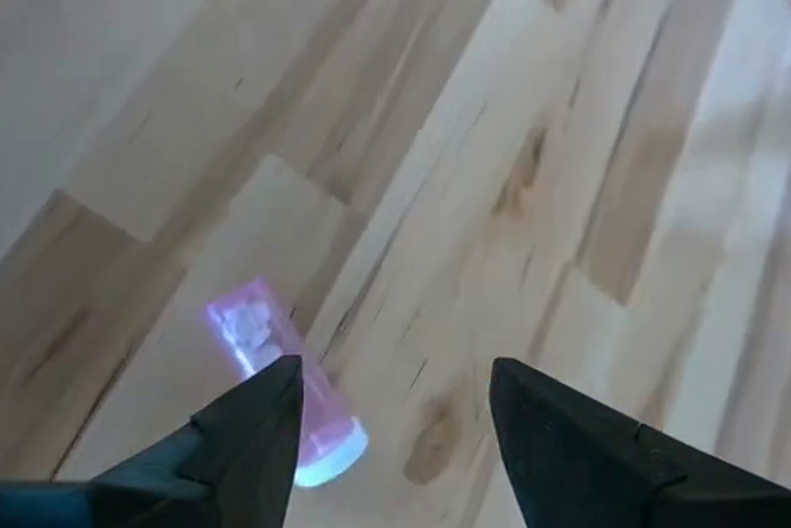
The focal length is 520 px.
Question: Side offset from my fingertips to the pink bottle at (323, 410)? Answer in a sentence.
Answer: The side offset from the fingertips to the pink bottle at (323, 410) works out to 2.2 cm left.

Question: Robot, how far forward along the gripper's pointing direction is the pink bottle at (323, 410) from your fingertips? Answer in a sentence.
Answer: Projected onto the approach axis, the distance from the fingertips to the pink bottle at (323, 410) comes to 5.1 cm.

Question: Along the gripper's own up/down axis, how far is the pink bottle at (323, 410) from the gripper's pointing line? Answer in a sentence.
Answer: The TCP, moving up or down in the tool frame to center on the pink bottle at (323, 410), needs to go 4.0 cm down.

